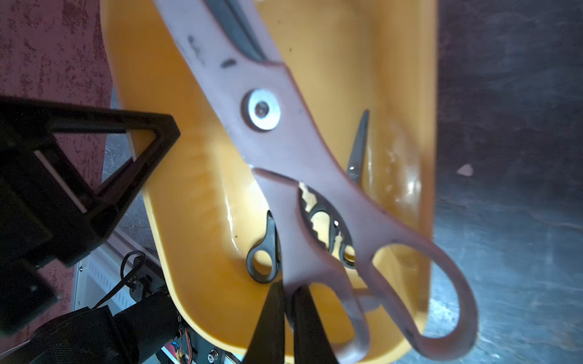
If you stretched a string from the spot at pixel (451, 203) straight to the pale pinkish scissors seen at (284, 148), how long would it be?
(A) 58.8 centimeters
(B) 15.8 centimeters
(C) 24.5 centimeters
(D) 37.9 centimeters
B
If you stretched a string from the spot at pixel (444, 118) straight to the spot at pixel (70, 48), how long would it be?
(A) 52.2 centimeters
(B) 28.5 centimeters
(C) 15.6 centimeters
A
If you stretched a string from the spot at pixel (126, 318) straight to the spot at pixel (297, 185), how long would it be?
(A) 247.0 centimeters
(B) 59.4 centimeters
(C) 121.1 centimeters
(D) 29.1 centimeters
D
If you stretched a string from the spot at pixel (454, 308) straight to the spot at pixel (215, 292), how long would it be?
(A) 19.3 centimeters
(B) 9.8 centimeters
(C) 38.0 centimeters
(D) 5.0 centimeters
A
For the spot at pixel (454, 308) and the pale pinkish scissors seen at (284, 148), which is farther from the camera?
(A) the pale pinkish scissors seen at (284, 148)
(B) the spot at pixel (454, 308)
B
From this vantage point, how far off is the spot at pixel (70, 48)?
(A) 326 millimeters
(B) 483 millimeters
A
